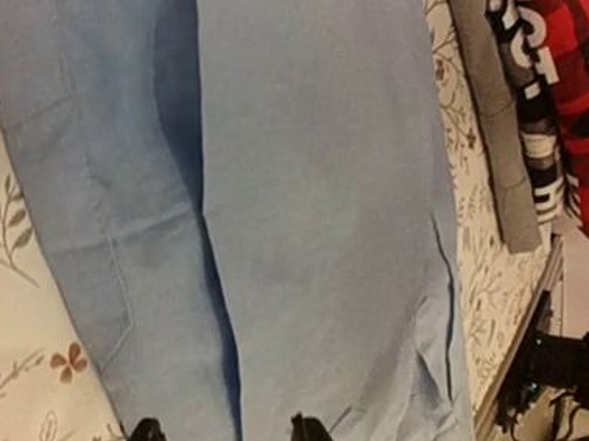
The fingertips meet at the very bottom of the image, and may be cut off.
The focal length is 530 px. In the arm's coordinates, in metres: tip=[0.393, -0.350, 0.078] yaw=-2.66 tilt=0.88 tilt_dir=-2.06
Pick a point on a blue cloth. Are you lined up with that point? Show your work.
Blue cloth: at (237, 187)
Where the gripper would land if lowered vertically: (48, 341)
Gap right in the image ≈ 0.064 m
Gap up in the image ≈ 0.045 m
Image right, in the arm's axes = (cos(yaw), sin(yaw)) = (cos(-2.66), sin(-2.66)) = (-0.886, -0.463)
Image up, in the arm's axes = (-sin(yaw), cos(yaw)) = (0.463, -0.886)
Move = gap right * image right + gap up * image up = 0.064 * (-0.886, -0.463) + 0.045 * (0.463, -0.886) = (-0.036, -0.070) m
New position = tip + move = (0.393, -0.350) + (-0.036, -0.070) = (0.357, -0.420) m
Length of the move = sqrt((-0.036)^2 + (-0.070)^2) = 0.079 m
Lined up (within 0.02 m)? 0.079 >= 0.02, so no
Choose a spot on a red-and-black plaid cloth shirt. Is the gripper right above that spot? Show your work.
Red-and-black plaid cloth shirt: at (586, 52)
Where the gripper would land if lowered vertically: (48, 341)
Gap right in the image ≈ 0.376 m
Gap up in the image ≈ 0.143 m
Image right, in the arm's axes = (cos(yaw), sin(yaw)) = (cos(-2.66), sin(-2.66)) = (-0.886, -0.463)
Image up, in the arm's axes = (-sin(yaw), cos(yaw)) = (0.463, -0.886)
Move = gap right * image right + gap up * image up = 0.376 * (-0.886, -0.463) + 0.143 * (0.463, -0.886) = (-0.267, -0.301) m
New position = tip + move = (0.393, -0.350) + (-0.267, -0.301) = (0.126, -0.651) m
Length of the move = sqrt((-0.267)^2 + (-0.301)^2) = 0.402 m
Lined up (within 0.02 m)? 0.402 >= 0.02, so no
